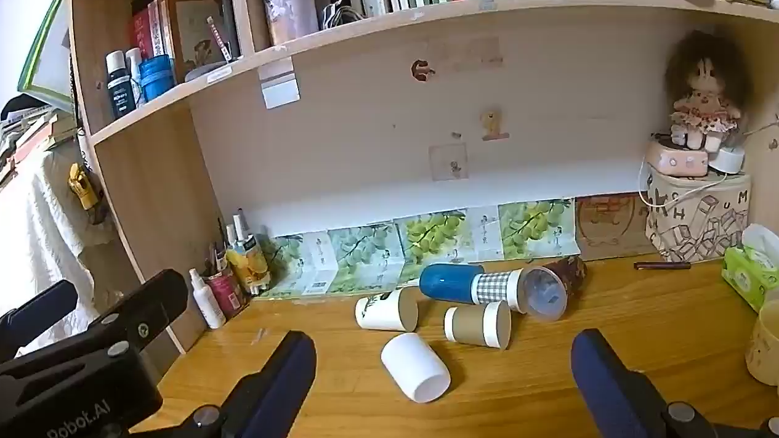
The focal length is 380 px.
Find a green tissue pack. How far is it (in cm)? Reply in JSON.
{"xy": [758, 269], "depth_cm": 44.9}
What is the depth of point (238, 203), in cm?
78.5
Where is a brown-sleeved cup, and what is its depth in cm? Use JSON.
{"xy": [478, 323], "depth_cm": 51.3}
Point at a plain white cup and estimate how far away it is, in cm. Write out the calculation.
Position in the image: (416, 368)
Edges: (396, 384), (435, 351)
Size in the image = sqrt((435 - 396)^2 + (384 - 351)^2) = 51 px
Real size: about 6.6 cm
Depth = focal length * real size / size in the image = 380 * 6.6 / 51 = 49.2 cm
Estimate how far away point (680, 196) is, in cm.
56.1
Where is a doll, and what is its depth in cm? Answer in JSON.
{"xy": [705, 108], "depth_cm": 53.2}
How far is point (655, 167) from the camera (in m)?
0.618
